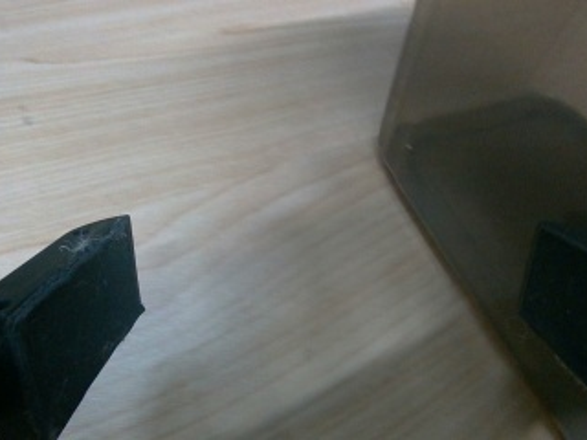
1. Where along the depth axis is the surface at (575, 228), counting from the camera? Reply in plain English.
The range from the camera to the surface at (575, 228) is 8 cm.
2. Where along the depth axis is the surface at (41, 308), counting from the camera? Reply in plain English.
The range from the camera to the surface at (41, 308) is 6 cm.
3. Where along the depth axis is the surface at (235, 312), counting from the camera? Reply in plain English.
The range from the camera to the surface at (235, 312) is 13 cm.
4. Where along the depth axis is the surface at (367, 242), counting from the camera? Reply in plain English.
The range from the camera to the surface at (367, 242) is 15 cm.
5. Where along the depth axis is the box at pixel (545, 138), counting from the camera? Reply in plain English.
The range from the camera to the box at pixel (545, 138) is 8 cm.
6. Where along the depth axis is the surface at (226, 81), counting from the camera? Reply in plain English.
The range from the camera to the surface at (226, 81) is 19 cm.
